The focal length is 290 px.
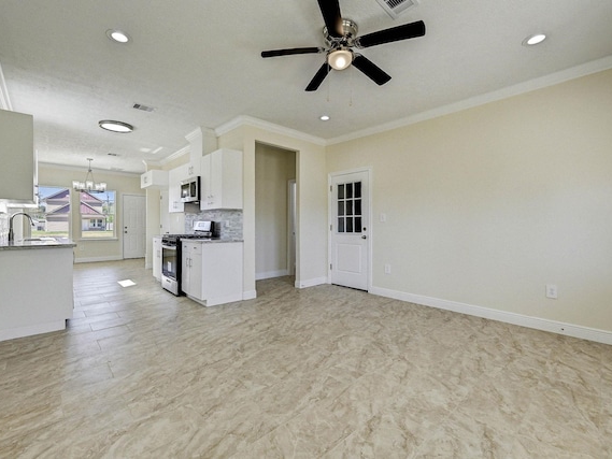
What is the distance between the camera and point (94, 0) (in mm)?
2019

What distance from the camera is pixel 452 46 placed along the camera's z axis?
261cm

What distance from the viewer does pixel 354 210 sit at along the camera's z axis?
501cm

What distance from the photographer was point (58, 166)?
762 cm

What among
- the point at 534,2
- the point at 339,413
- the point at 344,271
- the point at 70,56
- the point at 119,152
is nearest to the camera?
the point at 339,413

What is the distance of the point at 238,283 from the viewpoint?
4.20 metres

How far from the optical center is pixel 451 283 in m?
3.84

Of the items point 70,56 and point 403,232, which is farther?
point 403,232

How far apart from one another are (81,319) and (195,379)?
2.18 metres

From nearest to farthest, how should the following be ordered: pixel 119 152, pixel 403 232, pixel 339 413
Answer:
pixel 339 413 → pixel 403 232 → pixel 119 152

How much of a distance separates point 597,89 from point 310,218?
3.78 m

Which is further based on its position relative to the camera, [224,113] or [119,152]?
[119,152]

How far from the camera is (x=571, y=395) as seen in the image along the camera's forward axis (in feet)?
6.46

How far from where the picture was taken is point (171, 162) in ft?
22.5

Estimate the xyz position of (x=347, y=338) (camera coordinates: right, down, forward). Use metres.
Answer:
(0.41, 1.08, 2.87)

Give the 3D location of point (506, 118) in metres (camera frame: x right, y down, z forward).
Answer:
(2.31, -1.28, 3.41)

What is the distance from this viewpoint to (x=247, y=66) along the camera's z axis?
2.90 m

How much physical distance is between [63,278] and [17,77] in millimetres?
2301

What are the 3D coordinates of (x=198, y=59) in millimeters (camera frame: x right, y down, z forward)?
(-1052, -1656, 2776)

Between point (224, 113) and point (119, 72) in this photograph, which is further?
point (224, 113)

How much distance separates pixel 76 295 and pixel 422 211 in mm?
5393

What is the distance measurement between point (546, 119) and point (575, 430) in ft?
9.62

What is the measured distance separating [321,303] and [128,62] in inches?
142
